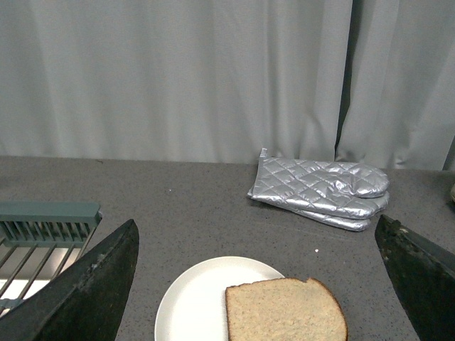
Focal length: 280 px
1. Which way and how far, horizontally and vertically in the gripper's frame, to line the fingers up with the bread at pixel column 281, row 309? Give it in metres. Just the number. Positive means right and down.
(+0.057, +0.247)
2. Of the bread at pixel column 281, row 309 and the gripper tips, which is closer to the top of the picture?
the gripper tips
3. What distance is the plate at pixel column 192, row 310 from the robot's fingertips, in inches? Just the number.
12.2
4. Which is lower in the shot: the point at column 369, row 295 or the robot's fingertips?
the point at column 369, row 295
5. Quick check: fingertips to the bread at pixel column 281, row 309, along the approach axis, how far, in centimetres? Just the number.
13.7
